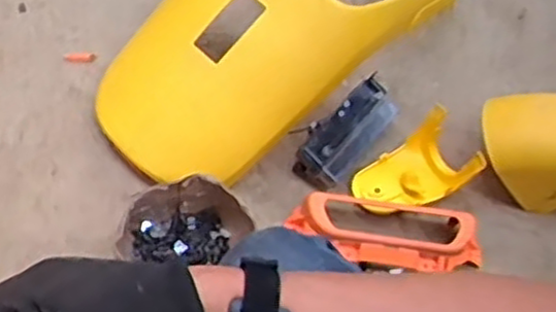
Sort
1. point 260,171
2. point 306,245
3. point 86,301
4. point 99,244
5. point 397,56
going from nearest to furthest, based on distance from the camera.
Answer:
point 86,301, point 306,245, point 99,244, point 260,171, point 397,56

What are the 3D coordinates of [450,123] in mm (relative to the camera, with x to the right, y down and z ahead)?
(265, -51, 1187)

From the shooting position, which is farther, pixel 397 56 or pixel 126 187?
pixel 397 56

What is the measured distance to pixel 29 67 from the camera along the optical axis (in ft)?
3.717

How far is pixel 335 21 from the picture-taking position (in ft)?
3.407

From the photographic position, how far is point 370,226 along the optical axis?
3.485 feet

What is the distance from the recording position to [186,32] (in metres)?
1.030

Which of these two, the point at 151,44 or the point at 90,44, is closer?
the point at 151,44

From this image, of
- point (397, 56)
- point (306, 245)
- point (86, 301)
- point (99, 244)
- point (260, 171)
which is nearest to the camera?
point (86, 301)

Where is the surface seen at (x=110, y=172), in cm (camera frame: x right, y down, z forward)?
(-23.7, 2.3, 102.6)

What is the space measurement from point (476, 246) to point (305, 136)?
0.900ft

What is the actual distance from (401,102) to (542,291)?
0.783 metres

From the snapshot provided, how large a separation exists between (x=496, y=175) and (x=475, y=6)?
43.0cm

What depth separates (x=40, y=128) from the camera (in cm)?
106.2

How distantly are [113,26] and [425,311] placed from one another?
89.5cm

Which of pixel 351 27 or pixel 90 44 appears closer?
pixel 351 27

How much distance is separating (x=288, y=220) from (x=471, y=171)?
0.265 meters

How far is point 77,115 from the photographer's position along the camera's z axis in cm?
107.9

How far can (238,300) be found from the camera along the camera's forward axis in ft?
1.347

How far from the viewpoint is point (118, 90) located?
103.7 centimetres

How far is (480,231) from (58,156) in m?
0.603

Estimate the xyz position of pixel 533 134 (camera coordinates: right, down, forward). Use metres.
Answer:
(0.359, -0.030, 1.095)

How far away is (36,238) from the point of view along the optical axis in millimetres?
958
